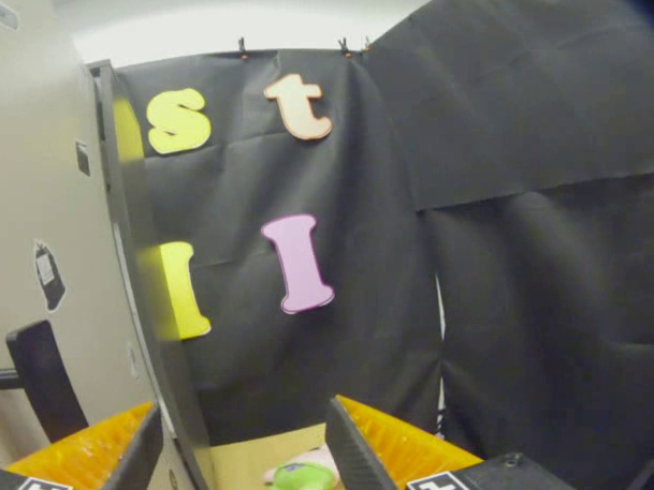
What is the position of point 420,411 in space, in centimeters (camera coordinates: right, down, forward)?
(34.8, 60.2, 99.7)

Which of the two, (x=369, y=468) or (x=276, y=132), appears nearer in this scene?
(x=369, y=468)

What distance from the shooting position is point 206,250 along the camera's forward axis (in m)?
0.89

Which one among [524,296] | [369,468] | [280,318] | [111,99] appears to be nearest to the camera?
[369,468]

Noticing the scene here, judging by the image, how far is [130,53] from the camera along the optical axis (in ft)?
2.79

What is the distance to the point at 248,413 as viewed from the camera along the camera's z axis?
86.1cm

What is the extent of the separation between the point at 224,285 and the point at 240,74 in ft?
2.54

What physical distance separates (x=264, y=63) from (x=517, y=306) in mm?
1118

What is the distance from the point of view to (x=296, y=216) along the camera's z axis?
0.97 metres

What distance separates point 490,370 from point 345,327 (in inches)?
18.45

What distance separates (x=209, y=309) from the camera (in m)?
0.87

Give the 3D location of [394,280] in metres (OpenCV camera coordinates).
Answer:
(0.206, 0.115, 1.014)

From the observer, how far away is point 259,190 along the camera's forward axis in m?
0.96

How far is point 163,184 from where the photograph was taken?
86.3 cm

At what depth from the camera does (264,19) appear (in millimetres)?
1013

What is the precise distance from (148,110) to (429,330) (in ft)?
3.73

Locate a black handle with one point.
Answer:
(43, 376)
